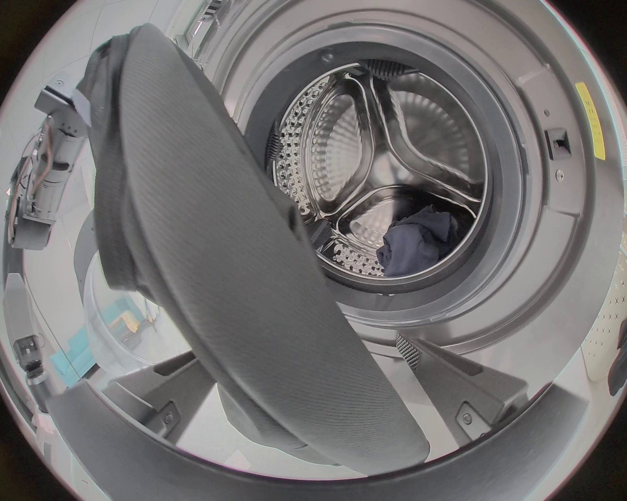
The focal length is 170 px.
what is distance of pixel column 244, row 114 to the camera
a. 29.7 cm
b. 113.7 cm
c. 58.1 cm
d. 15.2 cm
d
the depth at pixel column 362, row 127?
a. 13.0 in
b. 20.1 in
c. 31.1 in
a
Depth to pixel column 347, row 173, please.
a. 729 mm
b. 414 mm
b
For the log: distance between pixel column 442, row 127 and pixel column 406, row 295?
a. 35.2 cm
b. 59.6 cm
a
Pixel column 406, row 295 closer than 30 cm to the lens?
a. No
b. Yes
b
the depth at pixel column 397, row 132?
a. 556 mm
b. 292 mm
b
